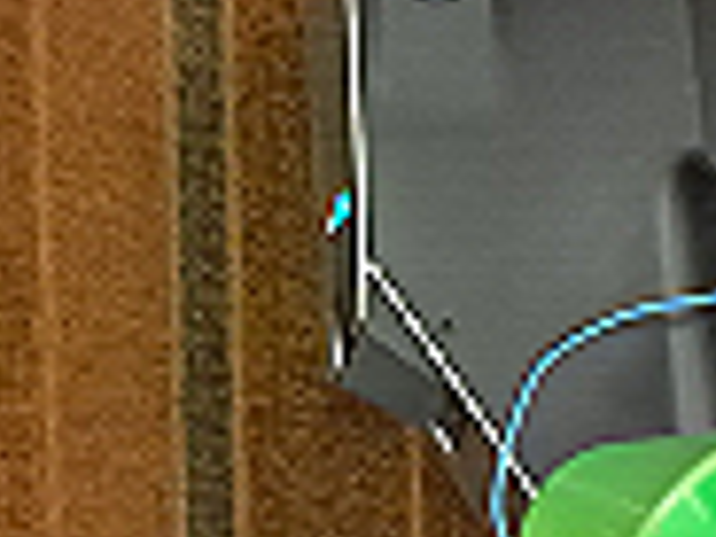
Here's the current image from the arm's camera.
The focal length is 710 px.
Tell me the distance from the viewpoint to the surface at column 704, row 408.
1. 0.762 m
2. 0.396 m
2
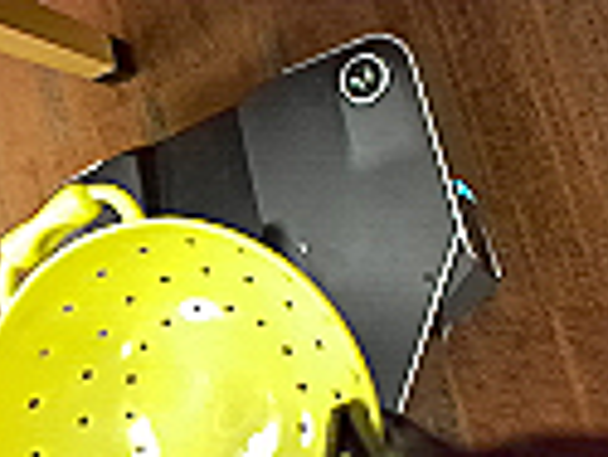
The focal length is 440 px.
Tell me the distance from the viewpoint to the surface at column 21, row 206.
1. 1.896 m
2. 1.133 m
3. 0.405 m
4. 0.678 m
2
